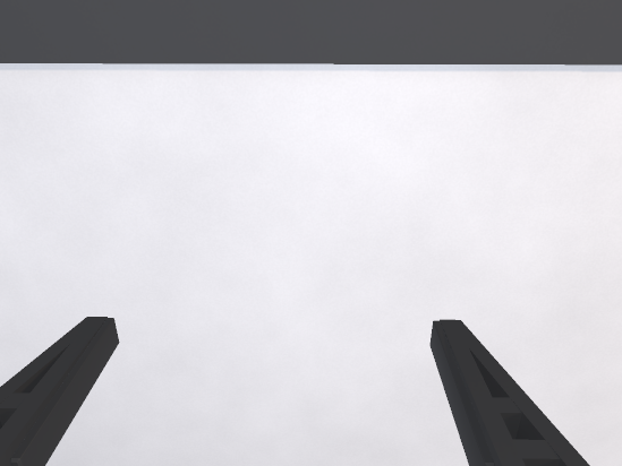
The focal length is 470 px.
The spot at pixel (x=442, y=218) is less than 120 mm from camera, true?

no

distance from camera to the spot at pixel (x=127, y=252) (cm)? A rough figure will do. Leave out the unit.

17

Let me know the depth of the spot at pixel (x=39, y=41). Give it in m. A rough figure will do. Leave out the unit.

0.14

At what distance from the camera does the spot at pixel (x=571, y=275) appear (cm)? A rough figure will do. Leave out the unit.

17

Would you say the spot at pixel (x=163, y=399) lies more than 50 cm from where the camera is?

no

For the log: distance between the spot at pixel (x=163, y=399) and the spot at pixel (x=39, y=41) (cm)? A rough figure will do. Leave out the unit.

14

